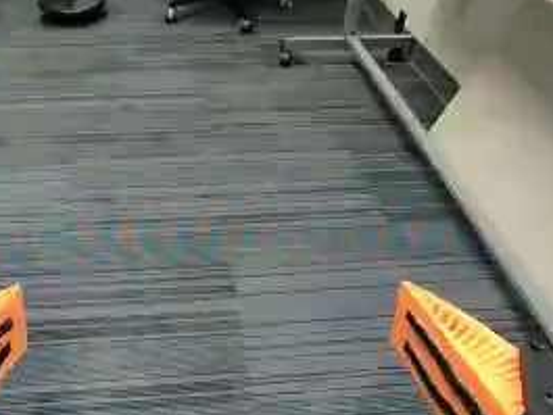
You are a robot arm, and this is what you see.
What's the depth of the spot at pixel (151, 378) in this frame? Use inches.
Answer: Approximately 41.1 inches.
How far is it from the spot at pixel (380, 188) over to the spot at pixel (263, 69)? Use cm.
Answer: I'd say 78.2 centimeters.
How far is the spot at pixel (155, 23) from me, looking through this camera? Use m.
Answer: The spot at pixel (155, 23) sits about 2.282 meters away.
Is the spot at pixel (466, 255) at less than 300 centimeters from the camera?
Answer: Yes.
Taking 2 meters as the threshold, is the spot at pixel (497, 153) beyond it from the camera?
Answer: No.
